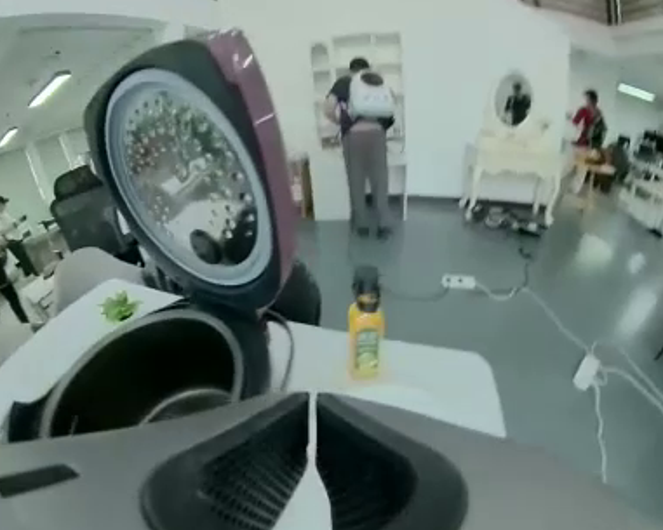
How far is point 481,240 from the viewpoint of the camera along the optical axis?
7.324ft

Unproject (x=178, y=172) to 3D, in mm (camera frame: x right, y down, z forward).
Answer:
(-147, -90, 223)

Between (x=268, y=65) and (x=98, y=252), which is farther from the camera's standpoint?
(x=268, y=65)

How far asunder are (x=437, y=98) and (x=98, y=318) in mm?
3239

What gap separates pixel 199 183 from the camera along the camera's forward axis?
220 millimetres

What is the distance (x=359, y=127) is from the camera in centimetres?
196.3

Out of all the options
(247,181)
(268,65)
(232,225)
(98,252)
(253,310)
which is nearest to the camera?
(247,181)

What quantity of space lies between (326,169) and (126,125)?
101.94 inches

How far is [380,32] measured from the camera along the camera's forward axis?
2.164m

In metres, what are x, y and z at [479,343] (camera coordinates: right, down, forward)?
(0.815, 0.427, 1.309)

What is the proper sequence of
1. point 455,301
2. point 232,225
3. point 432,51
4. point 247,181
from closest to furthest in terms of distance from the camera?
point 247,181
point 232,225
point 455,301
point 432,51

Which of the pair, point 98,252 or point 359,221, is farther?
point 359,221

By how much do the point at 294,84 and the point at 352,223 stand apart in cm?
175.1

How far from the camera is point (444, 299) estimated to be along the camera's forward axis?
164.0 cm

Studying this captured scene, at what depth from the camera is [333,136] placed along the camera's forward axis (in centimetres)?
272.4

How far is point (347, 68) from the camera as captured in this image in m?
2.438

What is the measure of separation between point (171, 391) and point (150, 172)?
0.979 feet

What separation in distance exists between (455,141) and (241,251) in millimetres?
3155

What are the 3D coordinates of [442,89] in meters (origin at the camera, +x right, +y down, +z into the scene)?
(1.194, -1.865, 2.386)

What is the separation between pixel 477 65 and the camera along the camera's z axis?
216.8 cm

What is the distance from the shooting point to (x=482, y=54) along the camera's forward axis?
209.4 centimetres

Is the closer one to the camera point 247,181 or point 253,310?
point 247,181

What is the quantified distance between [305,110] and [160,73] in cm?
308.3
